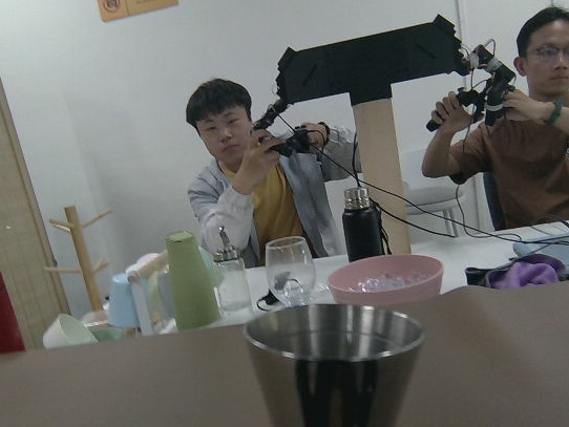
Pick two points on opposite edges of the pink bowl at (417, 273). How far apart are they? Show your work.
Physical size ≈ 19.6 cm
Opposite edges: (328, 280), (441, 280)
Size in the image = 441 - 328 = 113 px
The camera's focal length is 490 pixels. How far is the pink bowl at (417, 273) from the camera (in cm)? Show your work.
Distance from the camera = focal length · physical size / size in the image = 490 · 19.6 / 113 = 85.0 cm
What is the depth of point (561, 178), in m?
1.50
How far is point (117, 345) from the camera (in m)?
0.72
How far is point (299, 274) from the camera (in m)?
0.74
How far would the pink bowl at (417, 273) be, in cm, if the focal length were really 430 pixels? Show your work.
Distance from the camera = focal length · physical size / size in the image = 430 · 19.6 / 113 = 74.6 cm
